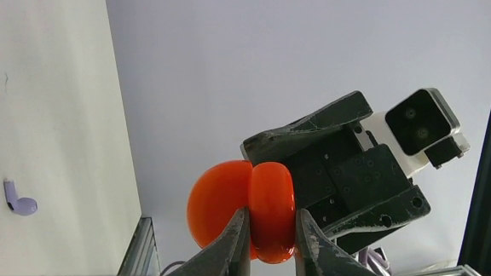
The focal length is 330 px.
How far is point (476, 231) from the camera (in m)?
2.314
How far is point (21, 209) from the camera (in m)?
0.270
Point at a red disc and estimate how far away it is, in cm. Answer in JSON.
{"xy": [271, 204], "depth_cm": 13.6}
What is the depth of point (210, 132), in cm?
75.5
